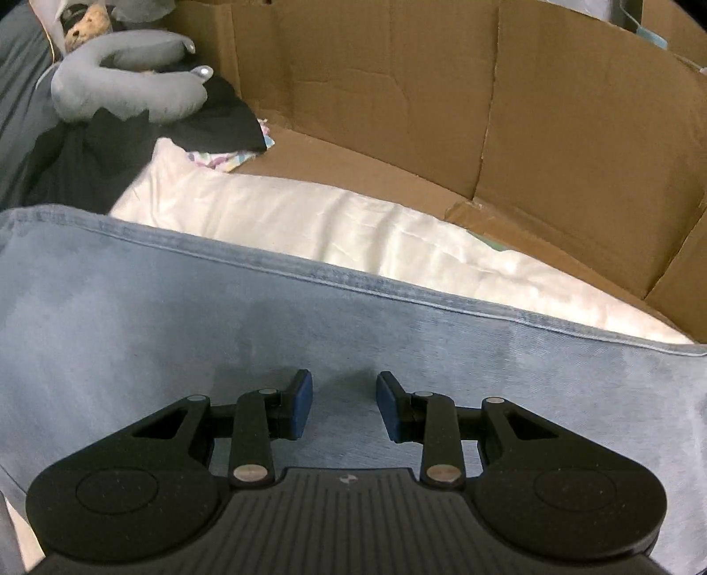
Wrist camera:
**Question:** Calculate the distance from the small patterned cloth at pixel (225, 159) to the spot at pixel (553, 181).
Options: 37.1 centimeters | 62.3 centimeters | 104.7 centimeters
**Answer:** 37.1 centimeters

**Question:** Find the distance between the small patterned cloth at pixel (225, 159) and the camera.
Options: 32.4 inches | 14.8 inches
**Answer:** 14.8 inches

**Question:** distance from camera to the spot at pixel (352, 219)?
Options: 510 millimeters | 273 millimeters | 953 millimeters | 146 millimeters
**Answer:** 273 millimeters

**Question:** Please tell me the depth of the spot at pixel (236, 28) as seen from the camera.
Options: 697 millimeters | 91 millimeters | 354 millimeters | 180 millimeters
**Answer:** 354 millimeters

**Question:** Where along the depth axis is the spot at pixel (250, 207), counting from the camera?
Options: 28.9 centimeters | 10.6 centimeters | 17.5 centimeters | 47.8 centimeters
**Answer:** 28.9 centimeters

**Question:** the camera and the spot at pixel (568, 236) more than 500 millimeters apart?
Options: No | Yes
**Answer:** No

